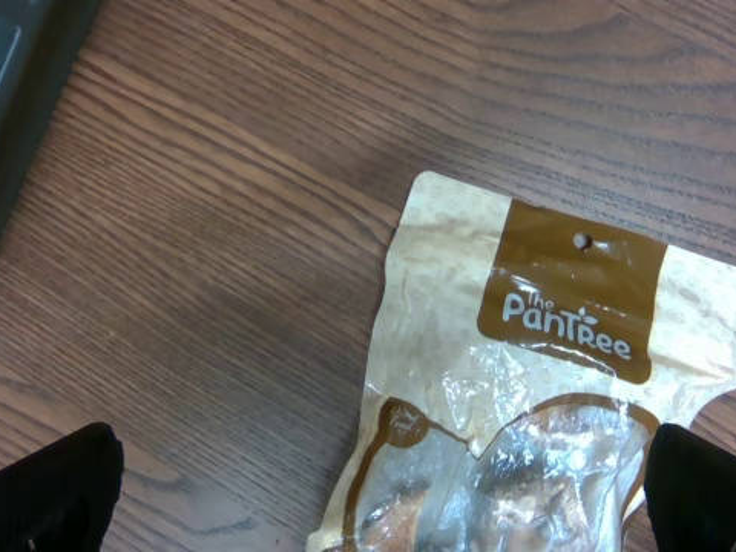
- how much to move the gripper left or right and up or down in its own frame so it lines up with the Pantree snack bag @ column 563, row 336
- 0.075 m to the right, 0.035 m down.
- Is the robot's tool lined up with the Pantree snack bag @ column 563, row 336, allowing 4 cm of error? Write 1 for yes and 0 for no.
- 0
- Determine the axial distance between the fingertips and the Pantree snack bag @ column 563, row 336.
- Approximately 0.095 m.
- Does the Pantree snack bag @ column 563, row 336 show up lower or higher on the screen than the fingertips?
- Higher.
